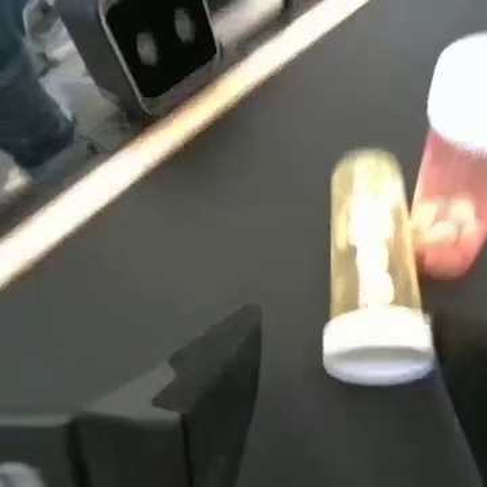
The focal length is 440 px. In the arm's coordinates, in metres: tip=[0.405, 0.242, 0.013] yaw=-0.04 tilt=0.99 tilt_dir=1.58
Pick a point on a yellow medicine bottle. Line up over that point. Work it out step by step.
Yellow medicine bottle: at (374, 264)
Where the gripper would land: (347, 320)
Error right in the picture ~ 0.007 m
Error up in the picture ~ 0.013 m
Picture right, in the arm's axes = (cos(yaw), sin(yaw)) = (cos(-0.04), sin(-0.04)) = (0.999, -0.040)
Picture up, in the arm's axes = (-sin(yaw), cos(yaw)) = (0.040, 0.999)
Move = error right * picture right + error up * picture up = 0.007 * (0.999, -0.040) + 0.013 * (0.040, 0.999) = (0.008, 0.013) m
Goal = tip + move = (0.405, 0.242) + (0.008, 0.013) = (0.413, 0.255) m
Length of the move = sqrt(0.008**2 + 0.013**2) = 0.015 m
Lined up before moving (within 0.02 m)? 0.015 < 0.02, so yes
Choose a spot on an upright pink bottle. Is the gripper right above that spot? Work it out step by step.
Upright pink bottle: at (482, 149)
Where the gripper would land: (347, 320)
Error right in the picture ~ 0.029 m
Error up in the picture ~ 0.022 m
Picture right, in the arm's axes = (cos(yaw), sin(yaw)) = (cos(-0.04), sin(-0.04)) = (0.999, -0.040)
Picture up, in the arm's axes = (-sin(yaw), cos(yaw)) = (0.040, 0.999)
Move = error right * picture right + error up * picture up = 0.029 * (0.999, -0.040) + 0.022 * (0.040, 0.999) = (0.030, 0.021) m
Goal = tip + move = (0.405, 0.242) + (0.030, 0.021) = (0.435, 0.263) m
Length of the move = sqrt(0.030**2 + 0.021**2) = 0.037 m
Lined up (within 0.02 m)? 0.037 >= 0.02, so no
